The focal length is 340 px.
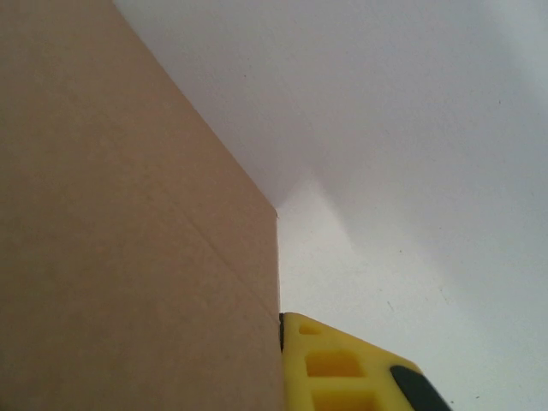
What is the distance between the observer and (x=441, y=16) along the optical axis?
0.177 metres

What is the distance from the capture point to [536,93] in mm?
182

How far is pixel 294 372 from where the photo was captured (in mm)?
63

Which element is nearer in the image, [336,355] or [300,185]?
[336,355]

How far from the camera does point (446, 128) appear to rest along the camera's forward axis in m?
0.188

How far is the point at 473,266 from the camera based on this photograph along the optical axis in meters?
0.202

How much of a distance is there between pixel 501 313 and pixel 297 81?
0.189 metres

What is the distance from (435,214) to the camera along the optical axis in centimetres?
19.7

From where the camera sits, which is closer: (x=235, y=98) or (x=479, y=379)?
(x=235, y=98)

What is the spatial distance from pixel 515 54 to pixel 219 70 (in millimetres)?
161

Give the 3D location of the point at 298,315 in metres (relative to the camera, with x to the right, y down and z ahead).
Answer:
(0.006, 0.029, 0.088)

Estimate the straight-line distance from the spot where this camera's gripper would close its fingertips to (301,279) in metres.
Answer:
0.115

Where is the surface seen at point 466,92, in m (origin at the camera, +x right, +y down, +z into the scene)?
(0.105, -0.063, 0.184)

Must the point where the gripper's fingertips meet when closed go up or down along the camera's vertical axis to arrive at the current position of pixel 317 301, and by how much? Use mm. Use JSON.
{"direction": "down", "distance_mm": 25}

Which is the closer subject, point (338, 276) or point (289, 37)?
point (289, 37)

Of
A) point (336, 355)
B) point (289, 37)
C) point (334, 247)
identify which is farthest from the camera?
point (334, 247)

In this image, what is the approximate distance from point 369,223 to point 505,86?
106 millimetres

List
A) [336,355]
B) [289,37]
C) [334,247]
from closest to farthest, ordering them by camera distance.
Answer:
[336,355]
[289,37]
[334,247]

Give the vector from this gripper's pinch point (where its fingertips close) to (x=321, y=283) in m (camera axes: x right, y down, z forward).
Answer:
(0.027, 0.013, 0.114)

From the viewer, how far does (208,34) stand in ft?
0.599

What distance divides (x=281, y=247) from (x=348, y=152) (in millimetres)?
68

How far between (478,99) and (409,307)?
0.129m

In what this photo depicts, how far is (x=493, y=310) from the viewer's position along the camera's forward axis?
0.207 m

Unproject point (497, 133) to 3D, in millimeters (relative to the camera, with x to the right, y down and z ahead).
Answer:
(125, -41, 187)

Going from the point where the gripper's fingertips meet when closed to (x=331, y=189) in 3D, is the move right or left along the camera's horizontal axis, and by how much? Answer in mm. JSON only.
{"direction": "right", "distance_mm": 32}

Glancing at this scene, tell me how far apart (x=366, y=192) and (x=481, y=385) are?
0.498 ft

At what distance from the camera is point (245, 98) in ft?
0.618
